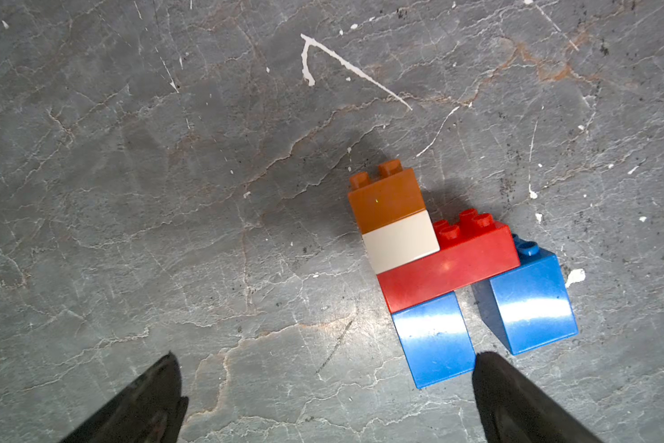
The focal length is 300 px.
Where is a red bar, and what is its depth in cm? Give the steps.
Location: (478, 248)
Endpoints: (378, 280), (510, 231)
Size in the image = √((510 − 378)² + (280 − 231)²) = 141 px
True size ≈ 6.2 cm
Distance = focal length × true size ÷ size in the image = 300 × 6.2 ÷ 141 = 13.2 cm
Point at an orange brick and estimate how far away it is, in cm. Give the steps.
Location: (386, 199)
Endpoints: (351, 207), (417, 181)
Size in the image = √((417 − 351)² + (207 − 181)²) = 71 px
True size ≈ 3.1 cm
Distance = focal length × true size ÷ size in the image = 300 × 3.1 ÷ 71 = 13.1 cm
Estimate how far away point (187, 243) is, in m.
0.175
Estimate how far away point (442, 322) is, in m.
0.141
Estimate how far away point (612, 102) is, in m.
0.155
